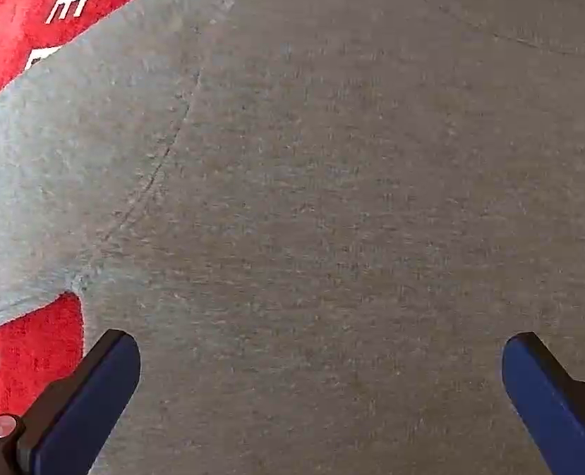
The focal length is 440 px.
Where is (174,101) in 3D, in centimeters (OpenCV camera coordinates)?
(-5.4, -6.1, 18.8)

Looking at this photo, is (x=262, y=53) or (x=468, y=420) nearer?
(x=468, y=420)

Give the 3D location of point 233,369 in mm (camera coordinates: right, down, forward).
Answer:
(-22, 48, 154)

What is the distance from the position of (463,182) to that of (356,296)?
0.060m

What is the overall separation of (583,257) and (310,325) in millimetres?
109

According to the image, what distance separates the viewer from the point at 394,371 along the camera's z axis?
146mm

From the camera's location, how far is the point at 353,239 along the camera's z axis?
16.1cm

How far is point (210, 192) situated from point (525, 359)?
0.427 ft

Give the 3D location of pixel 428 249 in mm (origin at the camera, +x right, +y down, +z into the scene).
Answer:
(50, 5, 155)

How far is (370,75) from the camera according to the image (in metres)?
0.177

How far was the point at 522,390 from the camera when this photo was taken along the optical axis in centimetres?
9.0

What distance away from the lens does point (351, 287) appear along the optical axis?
15.6 centimetres

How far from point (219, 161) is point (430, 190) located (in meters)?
0.085

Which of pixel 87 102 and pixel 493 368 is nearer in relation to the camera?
pixel 493 368

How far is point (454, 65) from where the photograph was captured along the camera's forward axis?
0.172 m

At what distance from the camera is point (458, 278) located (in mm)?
150

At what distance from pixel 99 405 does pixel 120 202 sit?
10.7cm

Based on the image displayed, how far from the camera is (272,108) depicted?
0.588 feet

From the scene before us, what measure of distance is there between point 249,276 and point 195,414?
0.057m

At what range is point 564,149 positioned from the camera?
0.154 metres
